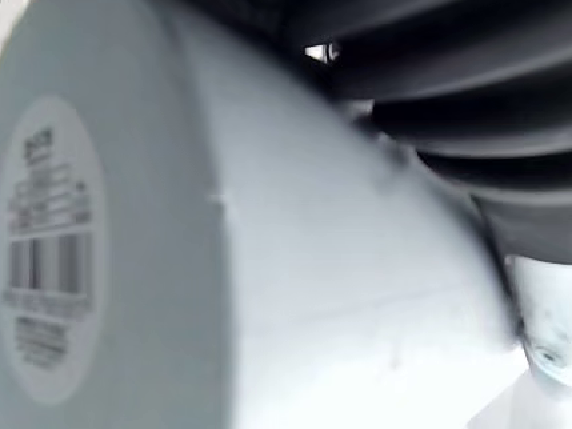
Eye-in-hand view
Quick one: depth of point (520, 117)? Looks like 55mm.
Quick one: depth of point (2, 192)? Looks like 84mm.
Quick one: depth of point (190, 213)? Looks like 52mm.
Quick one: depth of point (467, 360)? Looks like 85mm.
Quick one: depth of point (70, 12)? Looks like 64mm.
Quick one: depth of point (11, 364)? Looks like 82mm.
